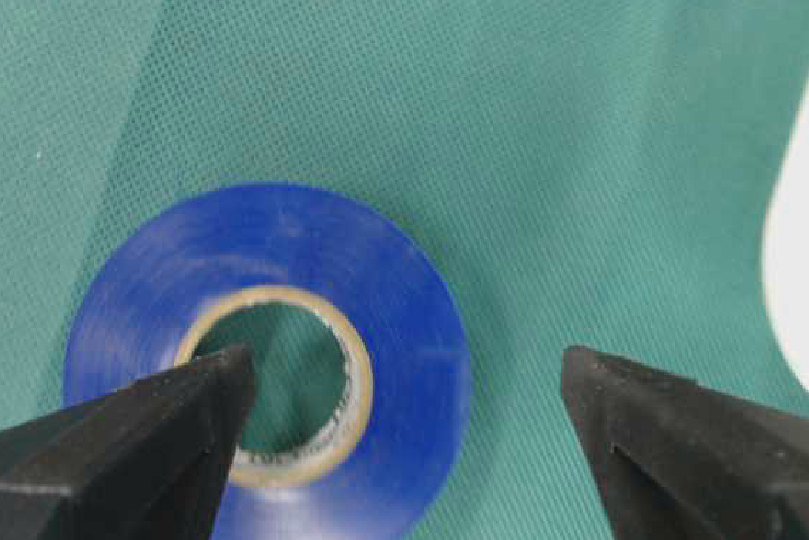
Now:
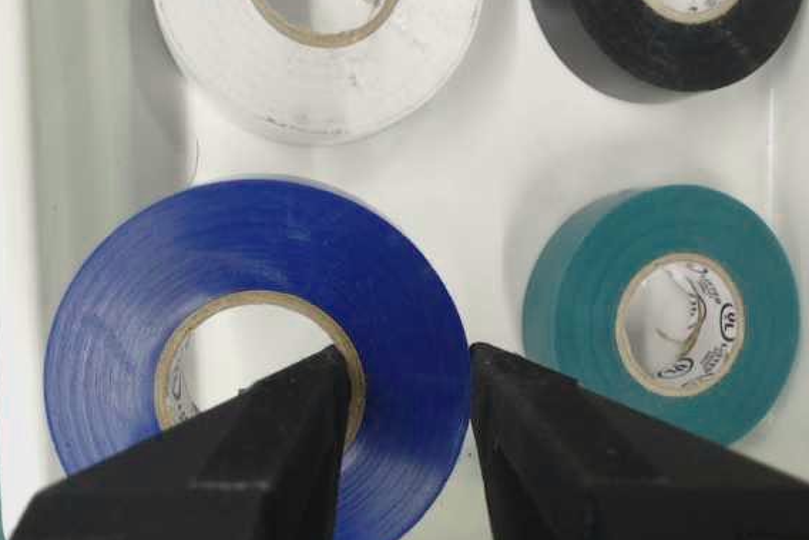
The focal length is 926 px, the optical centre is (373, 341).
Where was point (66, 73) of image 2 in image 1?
out of view
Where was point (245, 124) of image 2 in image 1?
out of view
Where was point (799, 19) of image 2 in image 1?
out of view
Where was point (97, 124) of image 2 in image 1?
out of view
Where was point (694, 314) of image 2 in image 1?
out of view
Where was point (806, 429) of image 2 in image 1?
out of view
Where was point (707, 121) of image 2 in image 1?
out of view
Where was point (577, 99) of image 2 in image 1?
out of view
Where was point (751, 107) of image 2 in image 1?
out of view
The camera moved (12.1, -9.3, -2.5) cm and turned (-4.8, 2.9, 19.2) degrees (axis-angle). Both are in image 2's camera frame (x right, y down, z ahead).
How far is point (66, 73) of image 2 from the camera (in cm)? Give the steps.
Match in image 1: out of view, so can't triangulate
Depth ≈ 19.3 cm
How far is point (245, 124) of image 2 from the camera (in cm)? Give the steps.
Match in image 1: out of view, so can't triangulate
Depth ≈ 22.4 cm
